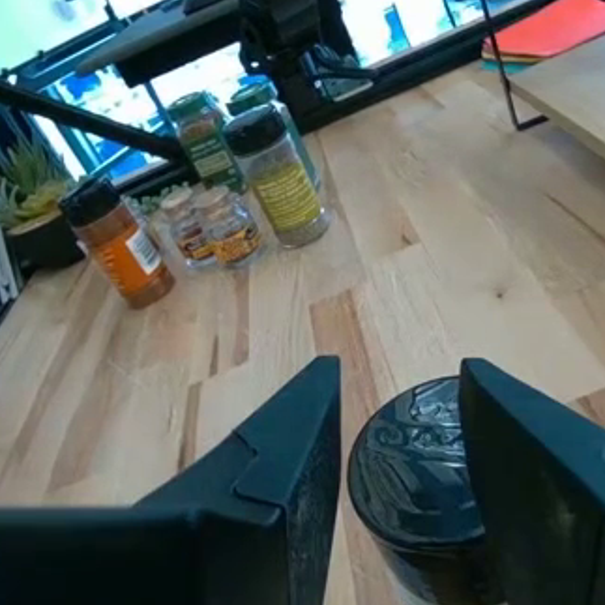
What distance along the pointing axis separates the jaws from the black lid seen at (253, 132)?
34.8 cm
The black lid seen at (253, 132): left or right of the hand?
left
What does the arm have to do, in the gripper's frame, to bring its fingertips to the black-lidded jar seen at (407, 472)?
0.2 cm to the right, then 2.5 cm down, then 0.7 cm forward
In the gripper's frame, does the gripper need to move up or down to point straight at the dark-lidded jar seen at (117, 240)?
down
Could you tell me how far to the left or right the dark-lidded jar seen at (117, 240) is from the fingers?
19.1 cm to the left
